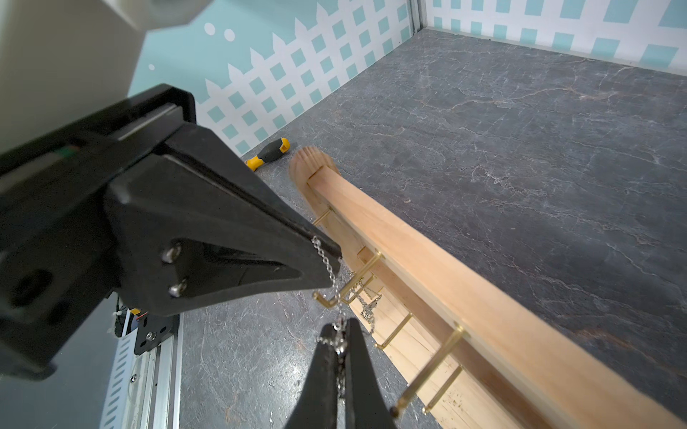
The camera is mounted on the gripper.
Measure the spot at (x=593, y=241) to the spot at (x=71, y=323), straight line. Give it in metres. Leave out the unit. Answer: 0.367
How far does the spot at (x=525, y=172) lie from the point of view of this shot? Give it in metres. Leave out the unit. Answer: 0.296
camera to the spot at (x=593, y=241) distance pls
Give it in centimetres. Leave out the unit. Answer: 23.1
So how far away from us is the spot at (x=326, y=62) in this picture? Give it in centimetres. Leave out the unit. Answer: 64.3
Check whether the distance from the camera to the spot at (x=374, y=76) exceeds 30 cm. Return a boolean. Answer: True
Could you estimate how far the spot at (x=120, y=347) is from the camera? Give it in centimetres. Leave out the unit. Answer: 38.7
